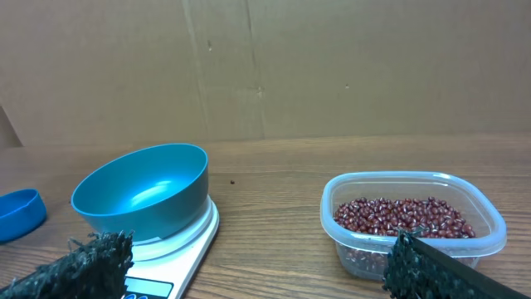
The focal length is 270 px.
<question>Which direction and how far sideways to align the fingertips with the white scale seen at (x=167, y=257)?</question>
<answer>11.3 cm left to line up with the white scale seen at (x=167, y=257).</answer>
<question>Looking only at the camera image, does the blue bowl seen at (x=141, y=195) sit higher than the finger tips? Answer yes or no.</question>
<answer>Yes.</answer>
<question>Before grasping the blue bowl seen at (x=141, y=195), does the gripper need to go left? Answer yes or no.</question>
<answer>yes</answer>
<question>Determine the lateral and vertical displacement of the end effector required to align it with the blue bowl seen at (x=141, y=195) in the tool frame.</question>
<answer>Aligning the claw with the blue bowl seen at (x=141, y=195) in the end effector's frame takes 18.5 cm left and 16.1 cm down.</answer>
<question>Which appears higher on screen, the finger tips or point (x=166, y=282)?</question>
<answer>The finger tips are higher in the photo.</answer>
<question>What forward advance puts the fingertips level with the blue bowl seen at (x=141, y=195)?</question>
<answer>Close to 26.4 cm.</answer>
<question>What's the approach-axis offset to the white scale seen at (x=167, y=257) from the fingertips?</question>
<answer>15.8 cm forward.</answer>
